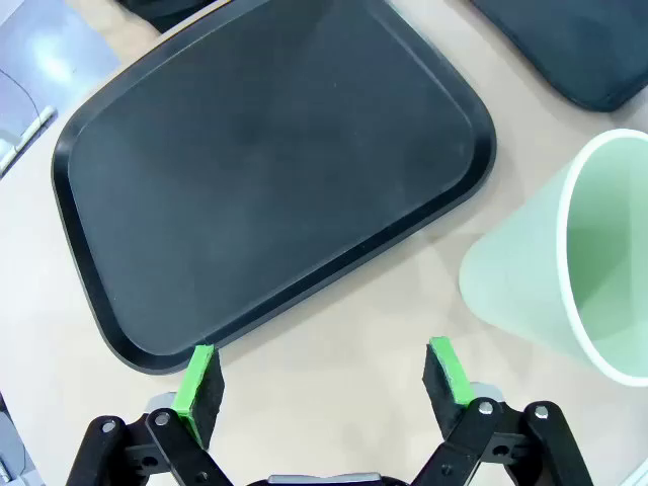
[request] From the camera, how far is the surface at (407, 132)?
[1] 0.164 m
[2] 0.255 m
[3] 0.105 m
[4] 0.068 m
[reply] 2
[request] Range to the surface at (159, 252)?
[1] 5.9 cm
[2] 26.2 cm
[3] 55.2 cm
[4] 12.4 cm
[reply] 2
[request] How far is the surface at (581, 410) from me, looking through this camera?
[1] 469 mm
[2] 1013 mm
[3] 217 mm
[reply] 3
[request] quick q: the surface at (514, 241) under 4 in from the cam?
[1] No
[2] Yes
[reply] 1
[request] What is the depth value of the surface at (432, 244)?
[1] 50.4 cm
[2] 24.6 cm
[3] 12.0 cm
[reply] 2
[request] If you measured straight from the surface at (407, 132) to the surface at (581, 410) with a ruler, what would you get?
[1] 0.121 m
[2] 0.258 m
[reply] 2
